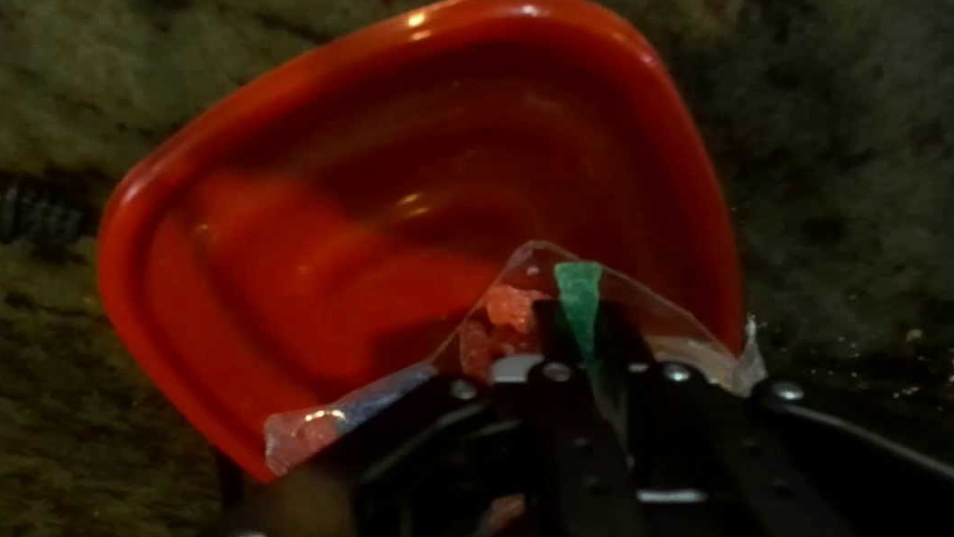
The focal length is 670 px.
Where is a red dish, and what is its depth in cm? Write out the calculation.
Pixel: (473, 131)
Edges: (106, 307), (702, 145)
Size in pixels = √((702 − 106)² + (307 − 145)²) = 618 px
True size ≈ 14.9 cm
Depth = focal length × true size / size in pixels = 670 × 14.9 / 618 = 16.2 cm
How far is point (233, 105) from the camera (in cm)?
14.2
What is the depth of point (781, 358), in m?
0.213
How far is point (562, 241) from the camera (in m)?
0.173
